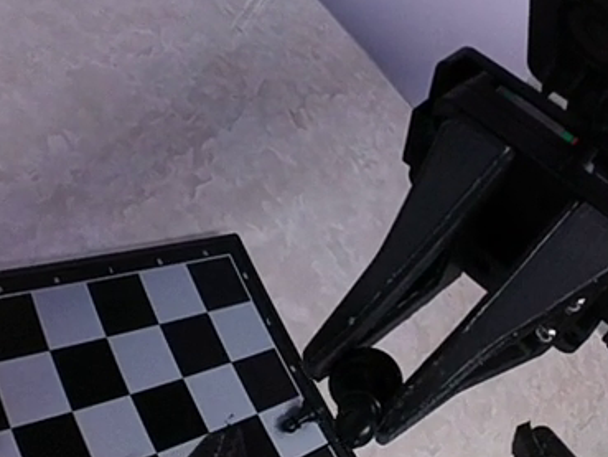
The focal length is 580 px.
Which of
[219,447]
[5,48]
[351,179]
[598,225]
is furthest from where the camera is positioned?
[351,179]

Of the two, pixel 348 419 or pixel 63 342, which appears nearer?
pixel 348 419

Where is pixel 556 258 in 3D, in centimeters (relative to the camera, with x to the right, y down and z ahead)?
(5.9, 0.8, 12.8)

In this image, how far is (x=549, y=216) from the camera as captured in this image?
14.8cm

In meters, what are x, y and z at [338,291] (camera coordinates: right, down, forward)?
(0.024, 0.045, 0.413)

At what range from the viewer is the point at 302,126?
50.1 cm

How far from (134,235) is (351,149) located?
0.241 meters

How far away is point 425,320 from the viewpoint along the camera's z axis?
435 mm

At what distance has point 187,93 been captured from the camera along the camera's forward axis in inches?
17.40

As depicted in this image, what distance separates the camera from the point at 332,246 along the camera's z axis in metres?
0.436

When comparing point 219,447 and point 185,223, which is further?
point 185,223

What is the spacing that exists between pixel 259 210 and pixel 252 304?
3.58 inches

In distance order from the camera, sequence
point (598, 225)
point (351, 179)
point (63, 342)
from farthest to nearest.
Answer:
point (351, 179) → point (63, 342) → point (598, 225)

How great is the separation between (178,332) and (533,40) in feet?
0.817

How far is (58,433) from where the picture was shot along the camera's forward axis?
0.244 m

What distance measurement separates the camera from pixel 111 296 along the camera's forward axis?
299 mm

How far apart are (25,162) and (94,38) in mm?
140

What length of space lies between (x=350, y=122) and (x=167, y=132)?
0.649ft

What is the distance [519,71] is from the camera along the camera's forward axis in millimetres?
610

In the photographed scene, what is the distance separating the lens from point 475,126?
14.9 centimetres

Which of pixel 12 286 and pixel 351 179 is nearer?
pixel 12 286

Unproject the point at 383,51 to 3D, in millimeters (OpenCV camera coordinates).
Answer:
(99, -224, 712)
